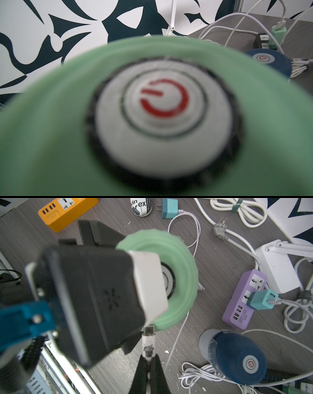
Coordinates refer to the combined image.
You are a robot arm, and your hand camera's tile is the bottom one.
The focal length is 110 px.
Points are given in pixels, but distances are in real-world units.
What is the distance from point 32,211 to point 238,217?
0.632 m

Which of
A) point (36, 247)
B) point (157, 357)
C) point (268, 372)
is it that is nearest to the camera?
point (157, 357)

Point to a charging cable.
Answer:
[148,342]

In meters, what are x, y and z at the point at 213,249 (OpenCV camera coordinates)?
(0.192, -0.134, 0.334)

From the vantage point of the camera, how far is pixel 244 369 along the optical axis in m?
0.194

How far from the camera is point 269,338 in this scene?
1.025 ft

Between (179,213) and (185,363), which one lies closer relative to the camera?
(185,363)

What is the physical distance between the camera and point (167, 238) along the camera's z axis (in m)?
0.079

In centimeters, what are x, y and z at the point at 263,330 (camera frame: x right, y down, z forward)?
(32.4, 9.0, 31.3)

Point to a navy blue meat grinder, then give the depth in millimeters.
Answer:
(237, 357), 198 millimeters

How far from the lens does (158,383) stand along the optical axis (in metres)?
0.065

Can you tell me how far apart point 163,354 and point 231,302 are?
0.237 meters

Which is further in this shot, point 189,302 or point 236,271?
point 236,271

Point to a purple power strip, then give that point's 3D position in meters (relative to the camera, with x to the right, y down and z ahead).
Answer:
(243,300), at (0.252, 0.008, 0.294)

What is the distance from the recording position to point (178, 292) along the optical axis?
85 millimetres

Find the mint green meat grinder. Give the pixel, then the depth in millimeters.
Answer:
(183, 269), 83 millimeters

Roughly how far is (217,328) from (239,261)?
0.665 feet

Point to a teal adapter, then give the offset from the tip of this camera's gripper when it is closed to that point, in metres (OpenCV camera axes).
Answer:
(262,300), offset (0.260, -0.044, 0.159)

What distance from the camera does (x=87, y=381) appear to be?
0.948 feet

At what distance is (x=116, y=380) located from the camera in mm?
291

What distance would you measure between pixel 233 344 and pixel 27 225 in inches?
23.86

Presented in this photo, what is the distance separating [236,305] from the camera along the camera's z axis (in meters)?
0.291
